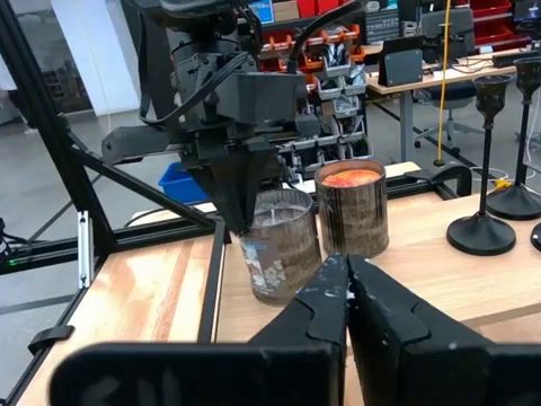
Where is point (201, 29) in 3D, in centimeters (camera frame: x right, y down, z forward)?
(-5.1, -13.0, 28.1)

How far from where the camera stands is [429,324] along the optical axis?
0.203 feet

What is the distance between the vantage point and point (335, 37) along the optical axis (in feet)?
7.253

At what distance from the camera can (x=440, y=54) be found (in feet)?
9.019

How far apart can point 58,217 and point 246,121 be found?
10.889ft

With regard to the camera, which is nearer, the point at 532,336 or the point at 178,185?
the point at 532,336

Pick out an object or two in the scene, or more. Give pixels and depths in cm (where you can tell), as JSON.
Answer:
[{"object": "clear-silvery glass cup", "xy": [277, 250]}, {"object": "orange-red cup", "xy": [352, 209], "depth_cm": 36.3}]

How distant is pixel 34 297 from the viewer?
2.254 metres

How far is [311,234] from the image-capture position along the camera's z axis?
0.326 meters

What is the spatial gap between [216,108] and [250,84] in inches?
1.64

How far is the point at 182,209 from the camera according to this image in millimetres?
798

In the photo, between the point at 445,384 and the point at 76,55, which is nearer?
the point at 445,384

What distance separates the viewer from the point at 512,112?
352.5 cm

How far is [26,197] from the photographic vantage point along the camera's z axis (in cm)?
360.9

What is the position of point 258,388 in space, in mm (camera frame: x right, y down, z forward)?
(-1, 19, 37)

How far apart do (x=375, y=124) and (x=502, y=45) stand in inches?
54.77

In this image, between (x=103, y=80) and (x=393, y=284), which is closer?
(x=393, y=284)

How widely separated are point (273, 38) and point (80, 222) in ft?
6.146
